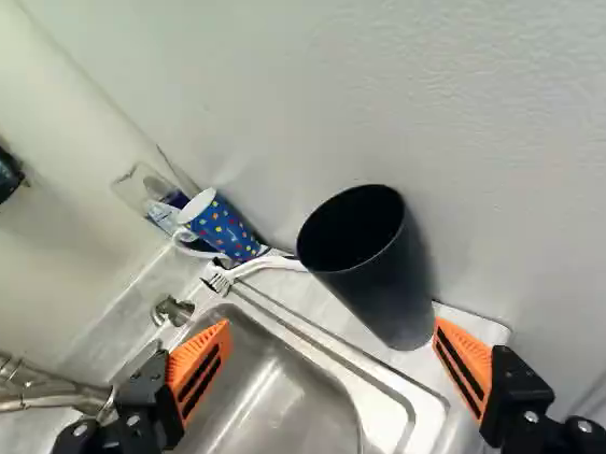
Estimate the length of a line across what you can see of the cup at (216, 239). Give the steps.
Real size ≈ 13.3 cm
Edge pixels: (186, 204), (234, 259)
Size in the image = √((234 - 186)² + (259 - 204)²) = 73 px
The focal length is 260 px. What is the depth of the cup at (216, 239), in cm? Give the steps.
Distance = focal length × real size / size in the image = 260 × 13.3 / 73 = 47.4 cm
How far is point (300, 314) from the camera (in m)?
0.39
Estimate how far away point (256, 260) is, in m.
0.48
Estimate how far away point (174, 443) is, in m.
0.12
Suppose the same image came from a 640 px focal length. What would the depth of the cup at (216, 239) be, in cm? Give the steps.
Distance = focal length × real size / size in the image = 640 × 13.3 / 73 = 116.6 cm
